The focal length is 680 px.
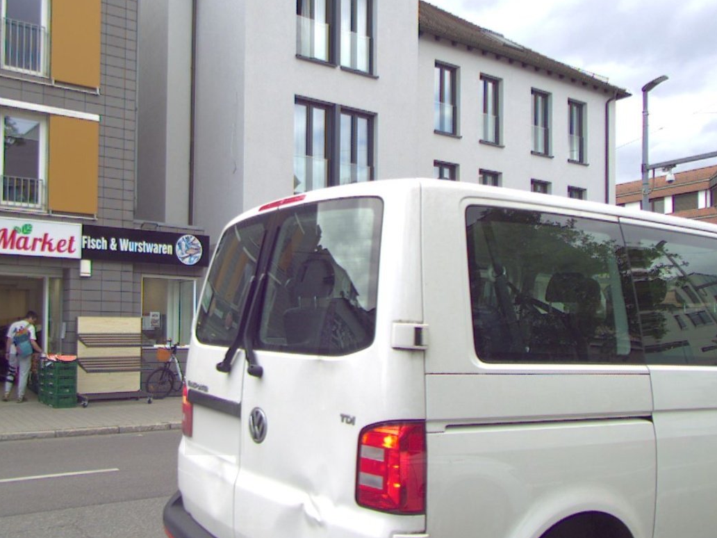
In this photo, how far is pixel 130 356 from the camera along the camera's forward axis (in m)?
13.1

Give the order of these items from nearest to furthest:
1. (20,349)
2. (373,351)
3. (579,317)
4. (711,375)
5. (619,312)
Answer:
(373,351)
(619,312)
(711,375)
(579,317)
(20,349)

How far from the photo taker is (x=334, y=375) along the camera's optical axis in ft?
7.43

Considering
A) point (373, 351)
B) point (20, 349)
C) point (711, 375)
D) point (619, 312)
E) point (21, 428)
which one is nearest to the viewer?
point (373, 351)

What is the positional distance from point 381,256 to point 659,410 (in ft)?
4.65

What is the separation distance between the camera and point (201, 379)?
9.69 ft

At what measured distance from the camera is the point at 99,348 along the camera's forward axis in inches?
504

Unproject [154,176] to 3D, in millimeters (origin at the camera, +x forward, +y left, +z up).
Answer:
(17188, 5247, 2270)

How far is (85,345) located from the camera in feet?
41.3

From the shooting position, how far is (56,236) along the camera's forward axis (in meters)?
12.4

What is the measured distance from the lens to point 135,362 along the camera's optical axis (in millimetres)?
12640

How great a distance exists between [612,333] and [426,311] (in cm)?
106

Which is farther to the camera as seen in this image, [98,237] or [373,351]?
[98,237]

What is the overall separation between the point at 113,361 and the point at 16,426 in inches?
133

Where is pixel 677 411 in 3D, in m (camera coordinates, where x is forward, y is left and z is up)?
(2.97, -1.29, -0.57)

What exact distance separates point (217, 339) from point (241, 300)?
230 mm

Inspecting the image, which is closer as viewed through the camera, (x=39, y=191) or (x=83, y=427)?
(x=83, y=427)

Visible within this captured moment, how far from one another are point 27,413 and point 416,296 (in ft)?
31.3

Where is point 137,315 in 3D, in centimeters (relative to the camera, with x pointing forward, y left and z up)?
(1334, 448, -91)

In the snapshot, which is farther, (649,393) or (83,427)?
(83,427)

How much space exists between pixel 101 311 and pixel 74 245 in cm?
134

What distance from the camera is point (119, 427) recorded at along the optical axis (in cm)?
946

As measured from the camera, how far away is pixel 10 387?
42.8ft
